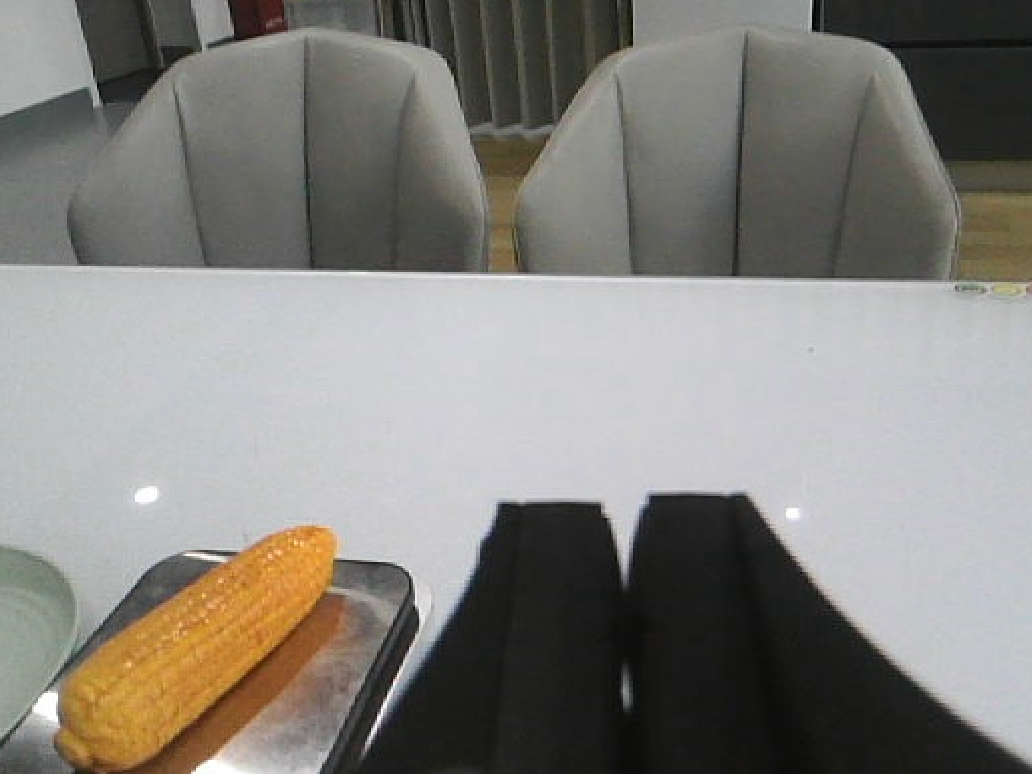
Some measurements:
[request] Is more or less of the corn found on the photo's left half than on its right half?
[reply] More
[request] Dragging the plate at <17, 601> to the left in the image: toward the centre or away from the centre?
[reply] Away from the centre
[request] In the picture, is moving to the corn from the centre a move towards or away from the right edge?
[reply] Away from
